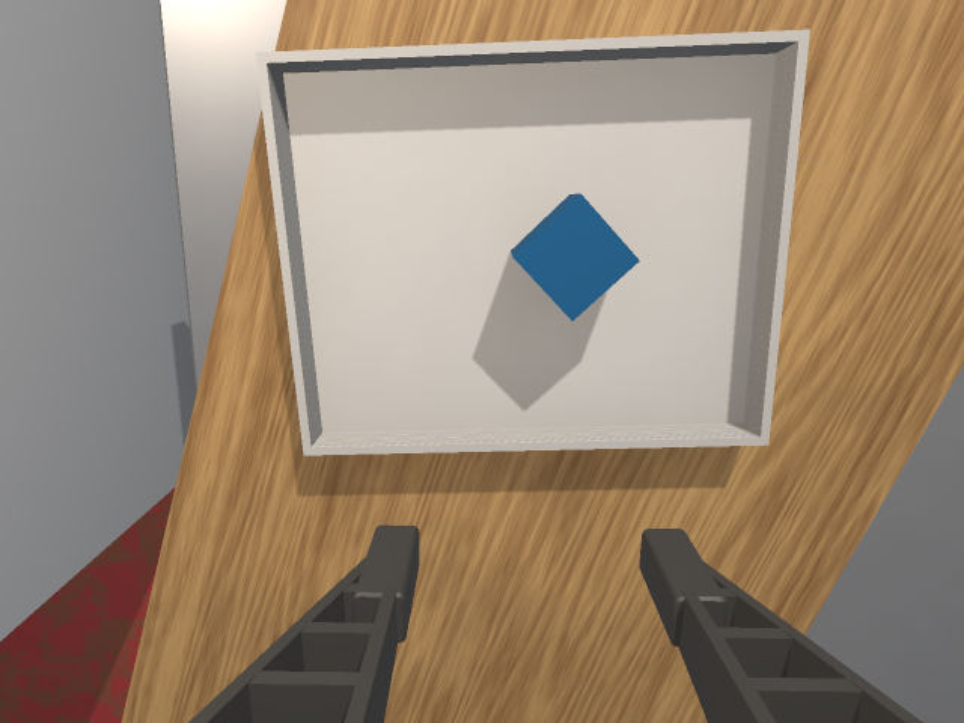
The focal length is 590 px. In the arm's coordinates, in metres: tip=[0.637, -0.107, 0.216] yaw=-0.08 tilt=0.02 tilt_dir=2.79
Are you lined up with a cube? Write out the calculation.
Cube: pixel (574, 255)
Where the gripper would land: (508, 345)
Offset right in the picture ~ 0.026 m
Offset up in the picture ~ 0.047 m
Picture right, in the arm's axes = (cos(yaw), sin(yaw)) = (cos(-0.08), sin(-0.08)) = (0.997, -0.080)
Picture up, in the arm's axes = (-sin(yaw), cos(yaw)) = (0.080, 0.997)
Move = offset right * picture right + offset up * picture up = 0.026 * (0.997, -0.080) + 0.047 * (0.080, 0.997) = (0.030, 0.045) m
Goal = tip + move = (0.637, -0.107) + (0.030, 0.045) = (0.667, -0.062) m
Length of the move = sqrt(0.030**2 + 0.045**2) = 0.054 m
Lined up (within 0.02 m)? 0.054 >= 0.02, so no
